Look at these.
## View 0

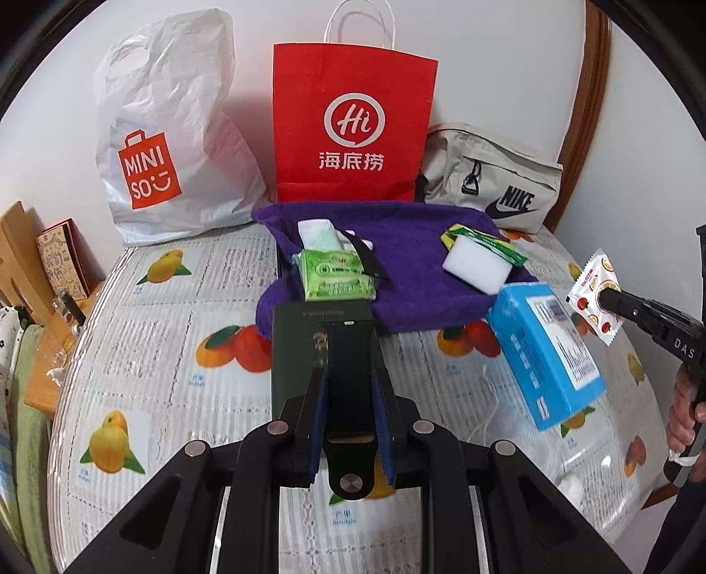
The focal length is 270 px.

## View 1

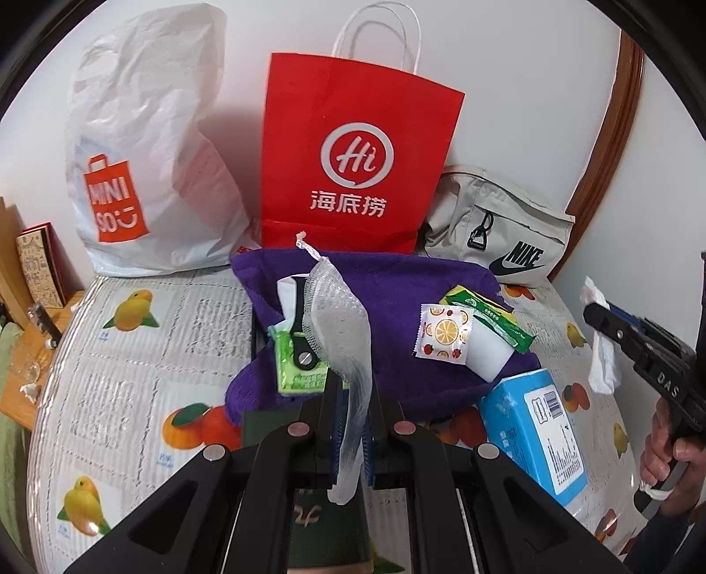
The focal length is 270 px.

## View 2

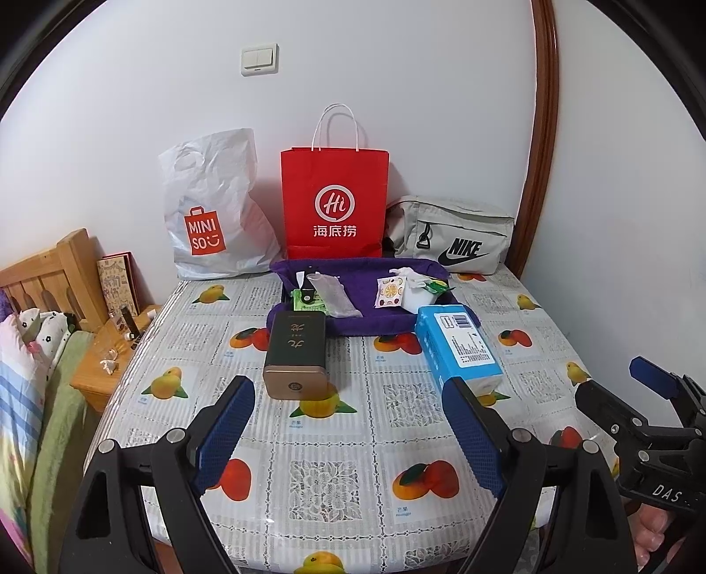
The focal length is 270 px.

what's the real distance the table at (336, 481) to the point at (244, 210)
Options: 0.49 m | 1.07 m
0.49 m

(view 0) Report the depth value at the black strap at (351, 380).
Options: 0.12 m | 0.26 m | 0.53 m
0.12 m

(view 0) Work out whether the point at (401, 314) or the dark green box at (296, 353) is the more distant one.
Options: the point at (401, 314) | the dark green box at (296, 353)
the point at (401, 314)

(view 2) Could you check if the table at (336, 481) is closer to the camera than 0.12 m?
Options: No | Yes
No

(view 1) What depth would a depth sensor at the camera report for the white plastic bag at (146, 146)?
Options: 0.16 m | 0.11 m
0.16 m

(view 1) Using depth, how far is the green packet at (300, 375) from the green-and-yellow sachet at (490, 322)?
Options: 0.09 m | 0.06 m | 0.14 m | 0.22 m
0.22 m

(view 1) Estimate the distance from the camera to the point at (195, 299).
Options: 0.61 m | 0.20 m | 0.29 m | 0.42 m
0.29 m

